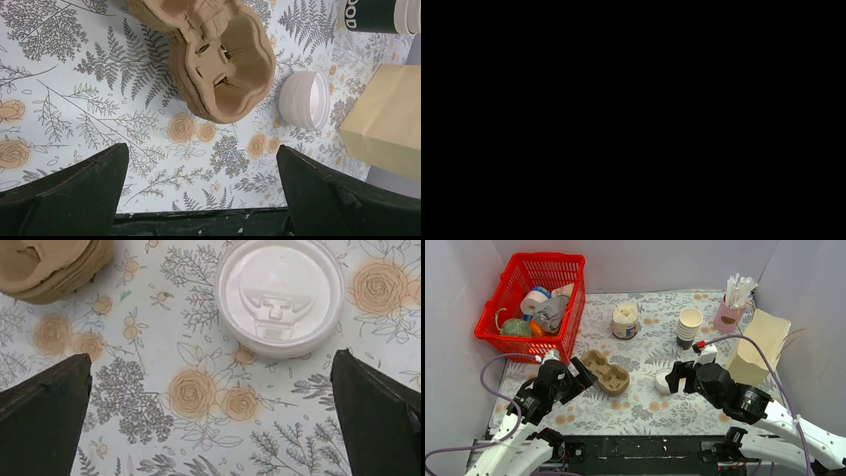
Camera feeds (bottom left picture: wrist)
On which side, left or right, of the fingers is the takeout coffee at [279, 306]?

The answer is right.

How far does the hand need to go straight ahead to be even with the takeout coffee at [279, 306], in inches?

Looks like 4.7 inches.

